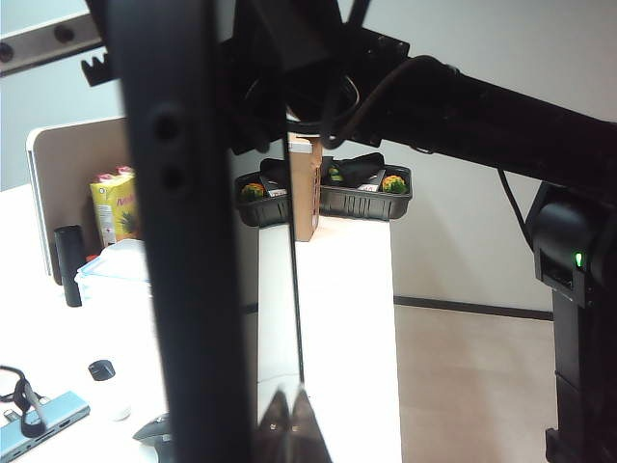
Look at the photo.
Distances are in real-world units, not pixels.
measured distance point (126, 340) to point (93, 330) - 78 millimetres
viewer distance to point (464, 167) - 2178 millimetres
depth of point (422, 321) - 2378 millimetres
point (536, 288) z-depth - 2359 millimetres
point (93, 330) depth value - 813 millimetres
farther from viewpoint point (126, 340) vs point (294, 38) - point (126, 340)
lens-to-point (362, 278) distance - 1093 millimetres
